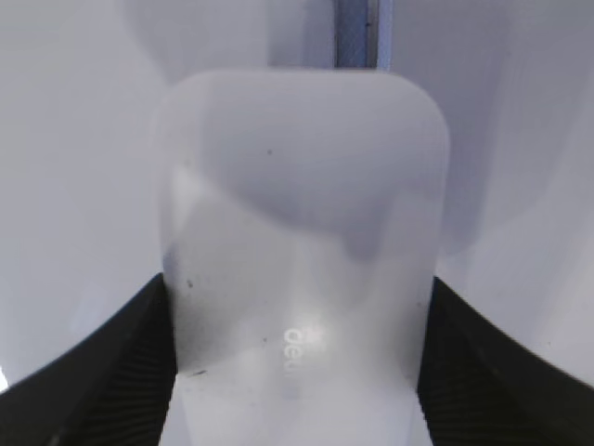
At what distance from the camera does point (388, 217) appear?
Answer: Close to 10.4 cm.
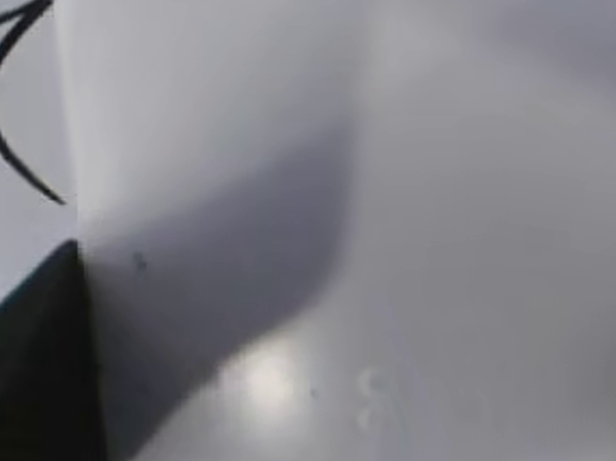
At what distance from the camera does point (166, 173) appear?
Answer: Close to 10.8 cm.
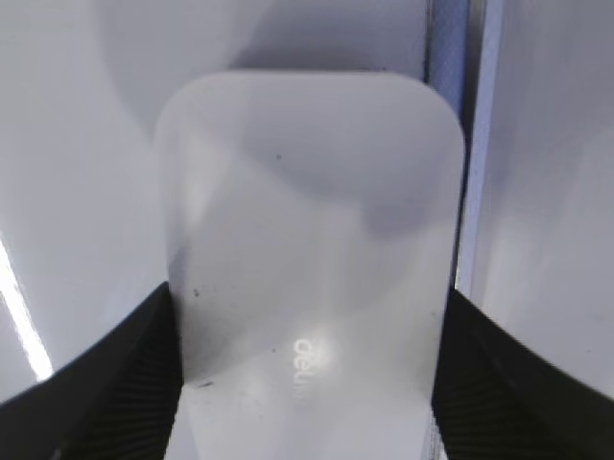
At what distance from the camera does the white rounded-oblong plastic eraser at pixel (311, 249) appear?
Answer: Close to 10.1 cm.
